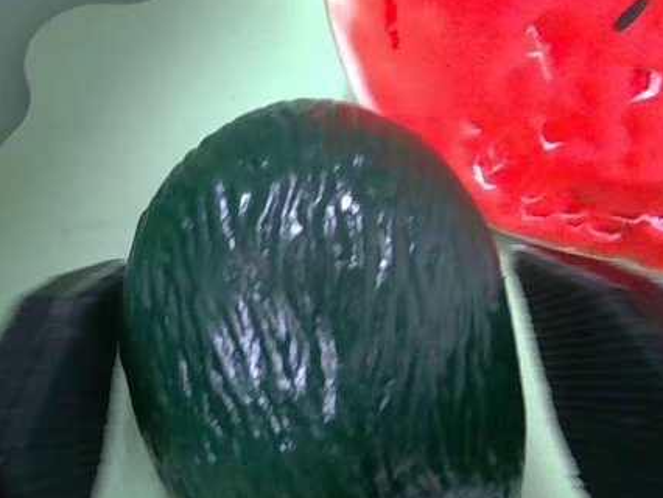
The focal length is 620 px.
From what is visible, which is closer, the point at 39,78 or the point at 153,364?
the point at 153,364

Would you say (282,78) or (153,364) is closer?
(153,364)

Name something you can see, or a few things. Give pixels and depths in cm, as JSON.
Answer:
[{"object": "avocado", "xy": [318, 366], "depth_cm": 6.9}]

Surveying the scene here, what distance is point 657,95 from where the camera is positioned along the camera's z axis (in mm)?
122

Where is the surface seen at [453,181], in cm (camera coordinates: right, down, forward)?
(1.7, -0.9, 8.7)

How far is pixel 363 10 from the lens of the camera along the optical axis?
11.2 centimetres

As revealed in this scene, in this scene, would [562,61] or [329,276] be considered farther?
[562,61]

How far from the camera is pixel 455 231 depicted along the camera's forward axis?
80 mm

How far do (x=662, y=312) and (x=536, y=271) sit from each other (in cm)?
2.6

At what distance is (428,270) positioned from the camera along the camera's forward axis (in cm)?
7.5

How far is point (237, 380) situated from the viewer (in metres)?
0.07

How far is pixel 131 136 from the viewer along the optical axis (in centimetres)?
12.5

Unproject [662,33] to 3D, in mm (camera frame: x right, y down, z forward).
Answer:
(58, -38, 114)

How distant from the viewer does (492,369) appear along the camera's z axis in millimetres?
77

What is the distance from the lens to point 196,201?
7.8 cm

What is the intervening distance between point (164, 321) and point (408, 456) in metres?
0.03

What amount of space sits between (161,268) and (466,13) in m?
0.07

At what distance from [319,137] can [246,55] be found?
72 mm
